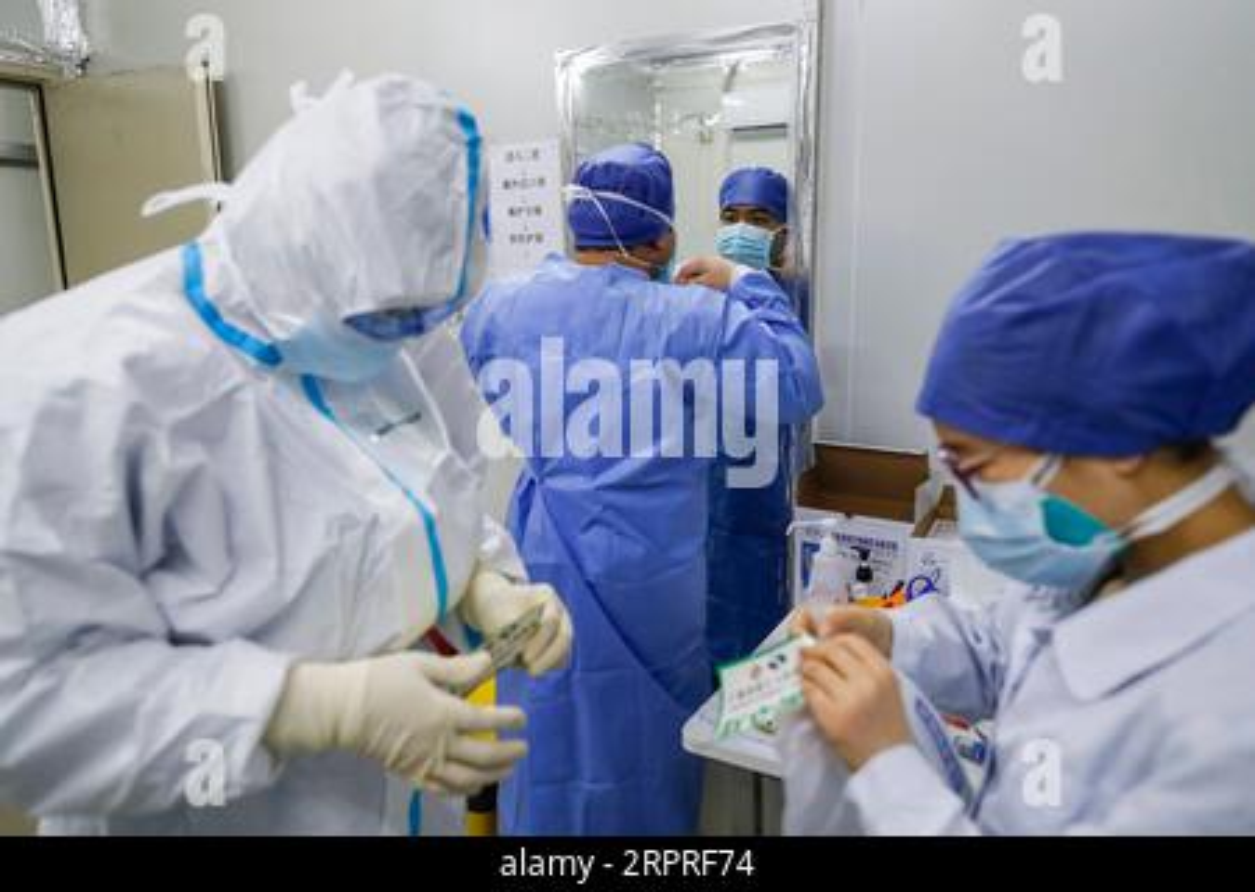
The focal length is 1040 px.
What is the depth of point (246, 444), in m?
0.809
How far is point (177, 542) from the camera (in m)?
0.801
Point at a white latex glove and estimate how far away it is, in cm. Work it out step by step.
Pixel: (400, 720)
Opposite edges: (280, 701), (525, 745)
Span in pixels = sqrt((525 - 280)**2 + (745 - 701)**2) = 249 px
True span ~ 19.7 cm
Distance = focal length * true span / span in pixels = 1040 * 19.7 / 249 = 82.3 cm
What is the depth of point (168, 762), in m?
0.750
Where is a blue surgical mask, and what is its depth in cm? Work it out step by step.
Pixel: (1063, 528)
Opposite edges: (963, 539), (1231, 483)
Span in pixels = sqrt((1231 - 963)**2 + (539 - 483)**2) = 274 px
True span ~ 20.5 cm
Distance = focal length * true span / span in pixels = 1040 * 20.5 / 274 = 77.8 cm
